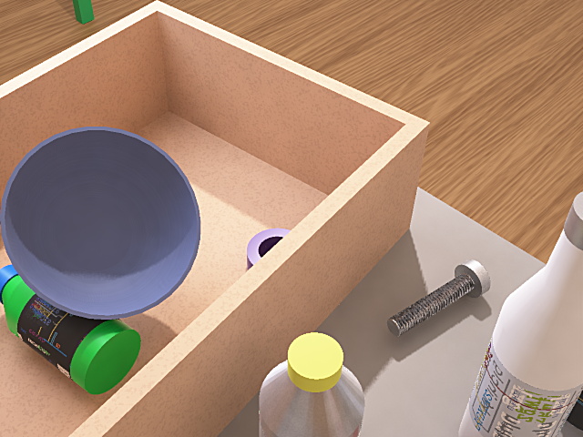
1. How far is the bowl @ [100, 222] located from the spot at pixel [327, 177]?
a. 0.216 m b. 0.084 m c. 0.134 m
a.
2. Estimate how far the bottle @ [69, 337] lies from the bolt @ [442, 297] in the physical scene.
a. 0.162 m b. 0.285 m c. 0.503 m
b.
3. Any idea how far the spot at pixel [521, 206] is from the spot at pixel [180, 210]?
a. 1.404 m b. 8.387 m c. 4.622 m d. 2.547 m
a.
